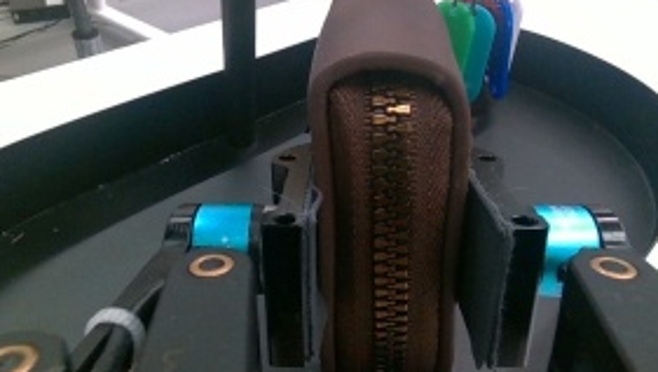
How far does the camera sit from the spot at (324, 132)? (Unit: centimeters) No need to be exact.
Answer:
Approximately 9 centimetres.
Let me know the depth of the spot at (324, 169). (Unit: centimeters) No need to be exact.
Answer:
Approximately 9 centimetres.
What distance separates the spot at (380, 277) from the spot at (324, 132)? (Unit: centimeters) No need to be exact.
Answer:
Approximately 3 centimetres.
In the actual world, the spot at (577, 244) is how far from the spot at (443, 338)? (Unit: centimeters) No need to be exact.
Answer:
Approximately 3 centimetres.
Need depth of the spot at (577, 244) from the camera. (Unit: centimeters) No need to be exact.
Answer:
Approximately 8 centimetres.
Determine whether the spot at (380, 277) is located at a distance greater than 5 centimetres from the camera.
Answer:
Yes.
